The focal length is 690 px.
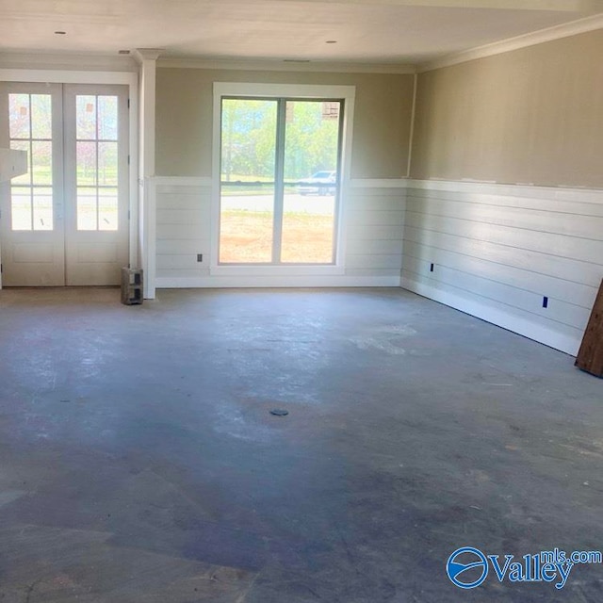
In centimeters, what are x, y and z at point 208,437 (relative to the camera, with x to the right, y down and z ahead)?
(-51, 74, 374)

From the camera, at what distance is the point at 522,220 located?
632cm

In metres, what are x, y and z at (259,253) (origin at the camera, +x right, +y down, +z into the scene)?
(-0.52, -0.59, 8.48)

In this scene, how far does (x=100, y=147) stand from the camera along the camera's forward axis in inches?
308

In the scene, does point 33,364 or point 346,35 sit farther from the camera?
point 346,35

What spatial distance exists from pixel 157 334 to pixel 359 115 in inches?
157

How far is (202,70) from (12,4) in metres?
3.01

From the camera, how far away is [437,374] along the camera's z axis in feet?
16.6

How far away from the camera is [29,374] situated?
470cm

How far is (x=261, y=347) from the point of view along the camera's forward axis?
5.62 meters

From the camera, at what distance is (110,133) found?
25.7 feet

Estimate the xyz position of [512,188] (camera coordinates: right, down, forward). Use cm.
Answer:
(198, -106, 644)

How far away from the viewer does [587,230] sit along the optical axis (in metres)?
5.53

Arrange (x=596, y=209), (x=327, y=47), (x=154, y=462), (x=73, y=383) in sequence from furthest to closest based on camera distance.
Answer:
(x=327, y=47) → (x=596, y=209) → (x=73, y=383) → (x=154, y=462)

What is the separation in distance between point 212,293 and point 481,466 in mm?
4927

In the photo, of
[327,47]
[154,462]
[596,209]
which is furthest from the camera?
[327,47]

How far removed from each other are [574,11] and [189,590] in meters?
4.76

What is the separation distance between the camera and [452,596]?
7.95ft

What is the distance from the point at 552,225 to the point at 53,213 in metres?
5.39

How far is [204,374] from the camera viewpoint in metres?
4.85

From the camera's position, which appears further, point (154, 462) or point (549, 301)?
point (549, 301)

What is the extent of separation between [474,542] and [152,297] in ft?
17.4

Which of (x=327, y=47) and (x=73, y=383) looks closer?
(x=73, y=383)
